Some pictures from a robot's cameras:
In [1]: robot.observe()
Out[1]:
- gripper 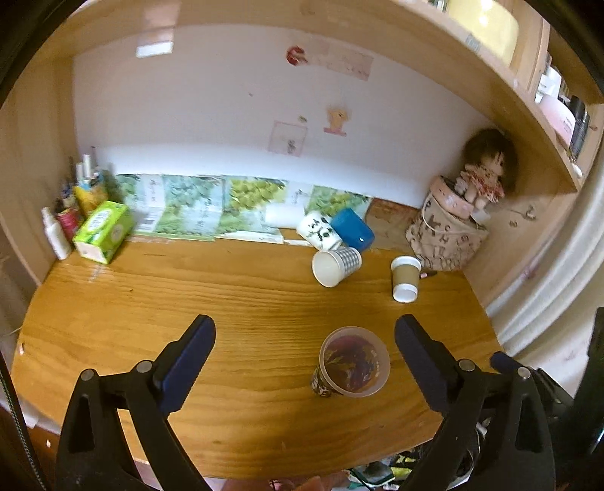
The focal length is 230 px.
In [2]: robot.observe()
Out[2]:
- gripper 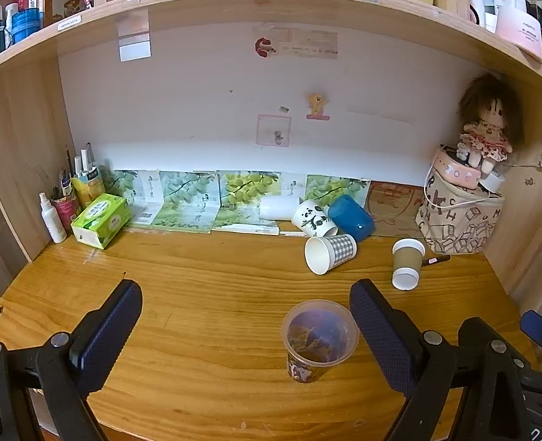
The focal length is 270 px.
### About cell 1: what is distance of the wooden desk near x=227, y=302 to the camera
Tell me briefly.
Close to 381 millimeters.

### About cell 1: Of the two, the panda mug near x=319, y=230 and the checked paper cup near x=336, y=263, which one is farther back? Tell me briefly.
That's the panda mug.

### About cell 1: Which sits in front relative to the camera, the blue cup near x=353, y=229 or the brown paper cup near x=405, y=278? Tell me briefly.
The brown paper cup is in front.

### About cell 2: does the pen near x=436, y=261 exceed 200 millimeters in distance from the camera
yes

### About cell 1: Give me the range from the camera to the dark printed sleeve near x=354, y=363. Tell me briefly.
The depth is 304 millimeters.

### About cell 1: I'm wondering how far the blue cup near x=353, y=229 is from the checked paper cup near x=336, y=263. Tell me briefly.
I'd say 142 millimeters.

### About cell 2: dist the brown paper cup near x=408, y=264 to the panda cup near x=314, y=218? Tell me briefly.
They're about 214 millimeters apart.

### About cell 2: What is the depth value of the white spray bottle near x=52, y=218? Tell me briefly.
Depth: 475 millimeters.

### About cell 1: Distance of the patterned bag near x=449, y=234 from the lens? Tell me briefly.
Around 488 millimeters.

